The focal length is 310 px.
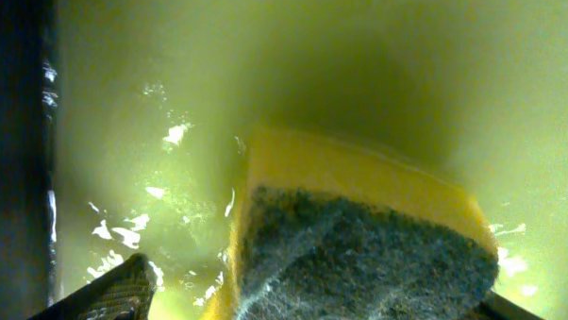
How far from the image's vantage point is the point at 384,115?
0.227 feet

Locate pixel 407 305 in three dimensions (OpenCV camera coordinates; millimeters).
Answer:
(25, 30, 62)

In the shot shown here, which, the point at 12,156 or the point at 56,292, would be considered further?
the point at 56,292

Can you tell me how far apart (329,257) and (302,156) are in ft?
0.069

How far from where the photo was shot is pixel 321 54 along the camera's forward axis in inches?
2.51

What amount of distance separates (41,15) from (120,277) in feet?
0.205

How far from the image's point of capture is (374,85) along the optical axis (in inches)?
2.61

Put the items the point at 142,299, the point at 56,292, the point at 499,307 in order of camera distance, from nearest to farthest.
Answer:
1. the point at 499,307
2. the point at 142,299
3. the point at 56,292

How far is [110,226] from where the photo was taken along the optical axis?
93 mm

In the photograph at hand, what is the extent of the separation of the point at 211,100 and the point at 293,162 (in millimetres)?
25

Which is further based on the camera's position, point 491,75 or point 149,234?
point 149,234

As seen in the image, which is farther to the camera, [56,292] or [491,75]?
[56,292]

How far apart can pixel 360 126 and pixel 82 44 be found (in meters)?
0.064

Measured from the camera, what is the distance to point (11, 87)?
0.065 metres

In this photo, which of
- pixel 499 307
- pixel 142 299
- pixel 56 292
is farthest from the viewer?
pixel 56 292

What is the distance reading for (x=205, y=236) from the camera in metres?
0.093

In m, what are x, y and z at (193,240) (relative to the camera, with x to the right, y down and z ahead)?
(-0.028, 0.025, 0.094)

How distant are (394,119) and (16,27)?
3.17 inches

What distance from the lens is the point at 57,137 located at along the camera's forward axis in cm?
7.8

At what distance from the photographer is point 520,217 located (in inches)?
3.22

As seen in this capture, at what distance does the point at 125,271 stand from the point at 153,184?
2.4cm

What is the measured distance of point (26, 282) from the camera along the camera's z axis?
9.8 centimetres

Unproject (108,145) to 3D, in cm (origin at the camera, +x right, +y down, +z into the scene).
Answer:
(-4.5, -0.4, 7.9)
